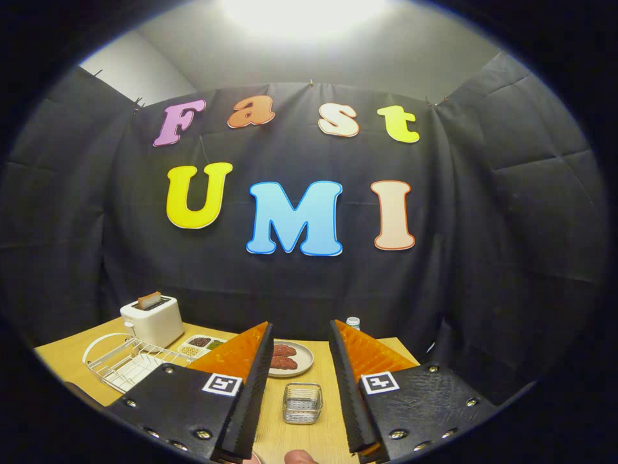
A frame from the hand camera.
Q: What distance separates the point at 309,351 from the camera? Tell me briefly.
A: Somewhere near 56.8 centimeters.
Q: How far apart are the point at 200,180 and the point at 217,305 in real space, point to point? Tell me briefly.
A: That's roughly 57.9 centimeters.
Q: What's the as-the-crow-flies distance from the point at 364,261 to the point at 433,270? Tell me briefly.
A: 30.5 centimeters
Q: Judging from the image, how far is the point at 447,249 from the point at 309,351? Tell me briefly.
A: approx 68.3 centimeters
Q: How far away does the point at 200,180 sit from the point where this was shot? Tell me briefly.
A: 75.8 centimeters.
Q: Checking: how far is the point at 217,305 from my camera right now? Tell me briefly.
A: 71.1 centimeters or so.
